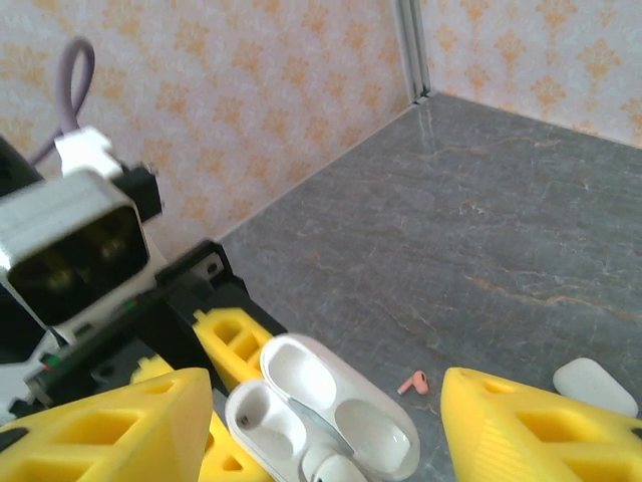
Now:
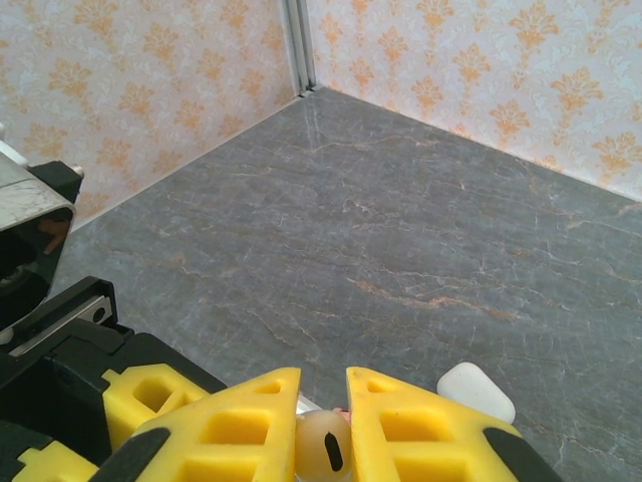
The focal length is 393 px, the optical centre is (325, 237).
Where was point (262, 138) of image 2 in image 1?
[381, 146]
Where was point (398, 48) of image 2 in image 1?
[516, 50]
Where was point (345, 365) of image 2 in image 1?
[463, 353]
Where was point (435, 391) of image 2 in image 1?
[552, 383]
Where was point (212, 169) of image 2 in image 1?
[337, 177]
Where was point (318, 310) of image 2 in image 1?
[437, 304]
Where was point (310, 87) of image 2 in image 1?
[425, 94]
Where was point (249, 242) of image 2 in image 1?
[373, 242]
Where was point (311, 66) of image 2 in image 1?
[426, 73]
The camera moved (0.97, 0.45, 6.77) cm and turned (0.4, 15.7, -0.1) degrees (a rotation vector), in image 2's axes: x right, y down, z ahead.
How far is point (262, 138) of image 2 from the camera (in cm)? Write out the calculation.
Match in image 1: (381, 146)
Lens distortion: small
With the camera's turn undone = (381, 146) rotated by (-0.4, -15.7, 0.1) degrees = (273, 149)
Parallax in x = 273 - 262 = 11 px
Pixels from centre = 273 - 325 = -52 px
Depth = (focal length * move right - pixels from centre * move ahead) / parallax = (393 * 0.97 - (-52) * 6.77) / 11 = (381.21 - (-352.04)) / 11 = 733.25 / 11 = 66.7 cm
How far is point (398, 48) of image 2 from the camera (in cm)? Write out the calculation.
Match in image 1: (516, 50)
Lens distortion: small
With the camera's turn undone = (516, 50) rotated by (-0.4, -15.7, 0.1) degrees = (396, 69)
Parallax in y = 69 - 48 = 21 px
Pixels from centre = 69 - 237 = -168 px
Depth = (focal length * move down - pixels from centre * move ahead) / parallax = (393 * 0.45 - (-168) * 6.77) / 21 = (176.85 - (-1137.36)) / 21 = 1314.21 / 21 = 62.6 cm
